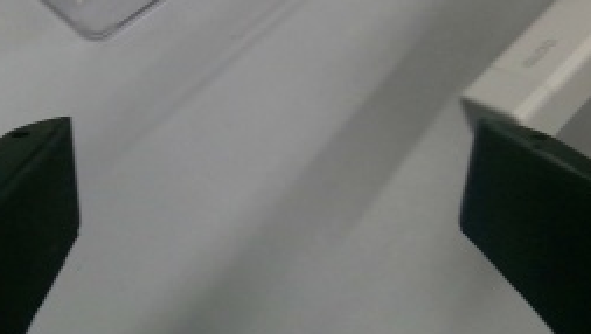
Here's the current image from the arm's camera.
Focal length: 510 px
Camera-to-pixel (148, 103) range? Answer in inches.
Depth: 7.4 inches.

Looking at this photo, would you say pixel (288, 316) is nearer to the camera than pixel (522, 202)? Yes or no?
no

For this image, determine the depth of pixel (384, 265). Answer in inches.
The camera is 7.3 inches from pixel (384, 265).

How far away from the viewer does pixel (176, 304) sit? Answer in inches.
6.2 inches, roughly.

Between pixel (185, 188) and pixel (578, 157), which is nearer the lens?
Pixel (578, 157), by the look of it.

